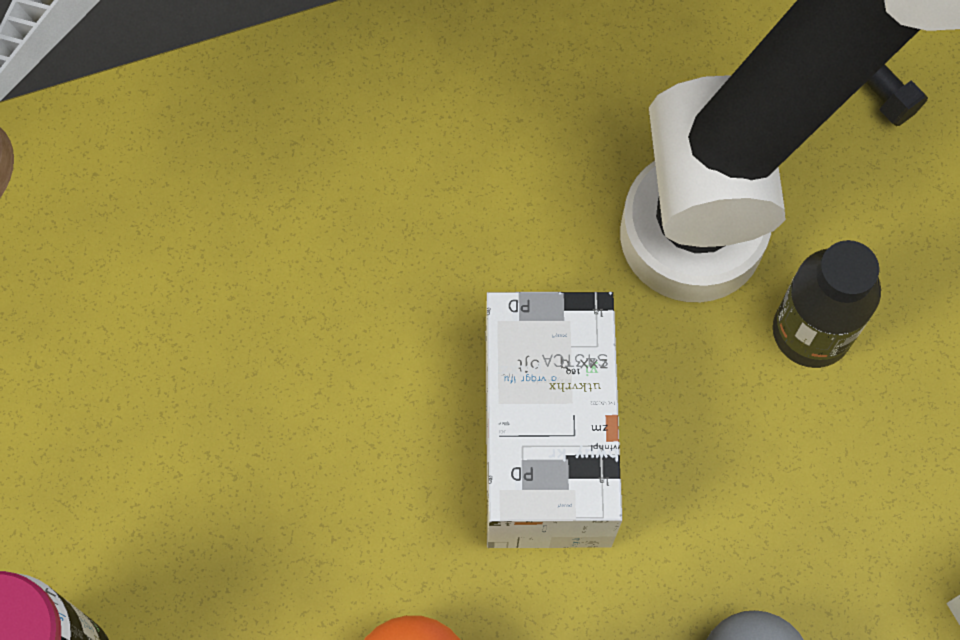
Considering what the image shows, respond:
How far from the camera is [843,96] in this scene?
746 millimetres

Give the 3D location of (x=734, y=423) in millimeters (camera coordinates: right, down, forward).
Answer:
(143, 58, 917)

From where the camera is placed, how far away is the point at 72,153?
97.1 centimetres

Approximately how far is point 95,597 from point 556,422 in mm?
267

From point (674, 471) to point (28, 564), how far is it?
35.7cm

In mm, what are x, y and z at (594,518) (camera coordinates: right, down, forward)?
(58, 101, 829)

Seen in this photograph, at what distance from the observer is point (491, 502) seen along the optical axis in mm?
832

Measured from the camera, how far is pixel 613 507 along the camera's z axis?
0.831m

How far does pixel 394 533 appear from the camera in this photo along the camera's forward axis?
89.5 cm

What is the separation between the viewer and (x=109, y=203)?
96.0 cm

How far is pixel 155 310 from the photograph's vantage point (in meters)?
0.937

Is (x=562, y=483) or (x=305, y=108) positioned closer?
(x=562, y=483)

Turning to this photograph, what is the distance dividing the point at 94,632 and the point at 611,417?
0.285 meters

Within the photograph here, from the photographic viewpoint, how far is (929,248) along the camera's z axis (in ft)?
3.130

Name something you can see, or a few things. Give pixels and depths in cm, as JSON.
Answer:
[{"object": "box", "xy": [552, 420], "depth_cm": 84.7}]

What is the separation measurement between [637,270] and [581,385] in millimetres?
110

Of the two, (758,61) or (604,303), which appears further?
(604,303)

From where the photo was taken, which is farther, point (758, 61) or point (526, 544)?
point (526, 544)
